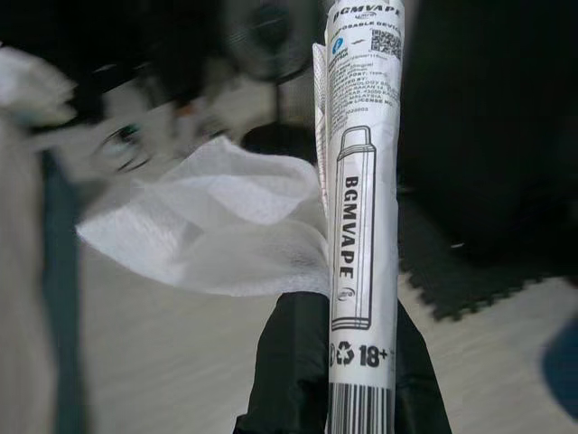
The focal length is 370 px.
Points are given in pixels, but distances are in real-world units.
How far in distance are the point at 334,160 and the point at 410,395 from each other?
46mm

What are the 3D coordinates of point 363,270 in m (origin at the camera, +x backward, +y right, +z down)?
(-0.066, 0.013, 0.010)

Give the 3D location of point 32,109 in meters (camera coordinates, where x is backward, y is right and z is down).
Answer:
(-0.890, -0.629, -0.260)

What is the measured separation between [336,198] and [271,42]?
1.101m

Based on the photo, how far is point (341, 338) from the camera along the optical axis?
0.064m

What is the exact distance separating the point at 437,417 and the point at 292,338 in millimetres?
27

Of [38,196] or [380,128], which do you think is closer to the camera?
[380,128]

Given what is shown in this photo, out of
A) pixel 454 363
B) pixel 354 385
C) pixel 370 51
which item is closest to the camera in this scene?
pixel 354 385

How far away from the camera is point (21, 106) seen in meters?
0.860

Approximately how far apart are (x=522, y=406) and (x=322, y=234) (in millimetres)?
952

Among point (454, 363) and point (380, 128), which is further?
point (454, 363)

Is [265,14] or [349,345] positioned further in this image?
[265,14]

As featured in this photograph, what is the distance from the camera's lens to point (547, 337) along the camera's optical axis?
85.6cm

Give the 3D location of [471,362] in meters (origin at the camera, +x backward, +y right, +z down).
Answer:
(-0.837, 0.410, 0.330)

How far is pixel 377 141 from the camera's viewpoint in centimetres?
7.6

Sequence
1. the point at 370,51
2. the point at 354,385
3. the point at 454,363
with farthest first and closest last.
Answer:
the point at 454,363, the point at 370,51, the point at 354,385

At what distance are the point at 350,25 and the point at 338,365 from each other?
3.05 inches

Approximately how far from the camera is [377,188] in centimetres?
7.1

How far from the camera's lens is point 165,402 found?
0.829m

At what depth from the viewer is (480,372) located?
826 mm

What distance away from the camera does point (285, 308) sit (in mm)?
71

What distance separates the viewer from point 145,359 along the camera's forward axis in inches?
34.64

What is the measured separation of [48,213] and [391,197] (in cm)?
103.4
